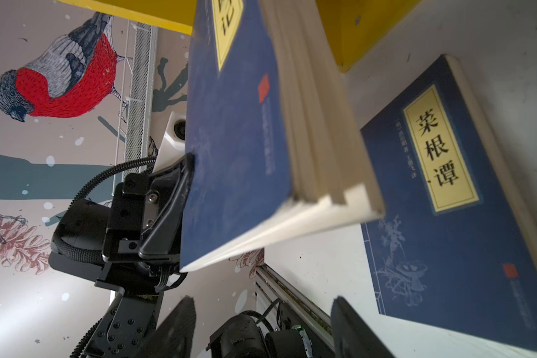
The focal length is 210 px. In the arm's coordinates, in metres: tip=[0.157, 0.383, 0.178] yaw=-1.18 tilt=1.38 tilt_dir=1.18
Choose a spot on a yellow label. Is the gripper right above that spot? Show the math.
Yellow label: pixel (450, 184)
Going straight down, the gripper lands at: (485, 290)
Offset right in the picture: about -0.003 m
Offset up in the picture: about 0.066 m
Picture right, in the arm's axes = (cos(yaw), sin(yaw)) = (cos(-1.18), sin(-1.18)) = (0.381, -0.925)
Picture up, in the arm's axes = (-sin(yaw), cos(yaw)) = (0.925, 0.381)
Move = offset right * picture right + offset up * picture up = -0.003 * (0.381, -0.925) + 0.066 * (0.925, 0.381) = (0.060, 0.028) m
New position = tip + move = (0.157, 0.383) + (0.060, 0.028) = (0.217, 0.411) m
Length of the move = sqrt(0.060^2 + 0.028^2) = 0.066 m
Lined up (within 0.02 m)? 0.066 >= 0.02, so no
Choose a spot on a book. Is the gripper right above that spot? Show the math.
Book: pixel (462, 268)
Going straight down, the gripper lands at: (485, 290)
Offset right in the picture: about -0.010 m
Offset up in the picture: about 0.012 m
Picture right, in the arm's axes = (cos(yaw), sin(yaw)) = (cos(-1.18), sin(-1.18)) = (0.381, -0.925)
Picture up, in the arm's axes = (-sin(yaw), cos(yaw)) = (0.925, 0.381)
Move = offset right * picture right + offset up * picture up = -0.010 * (0.381, -0.925) + 0.012 * (0.925, 0.381) = (0.007, 0.014) m
New position = tip + move = (0.157, 0.383) + (0.007, 0.014) = (0.164, 0.397) m
Length of the move = sqrt(0.007^2 + 0.014^2) = 0.016 m
Lined up (within 0.02 m)? 0.016 < 0.02, so yes
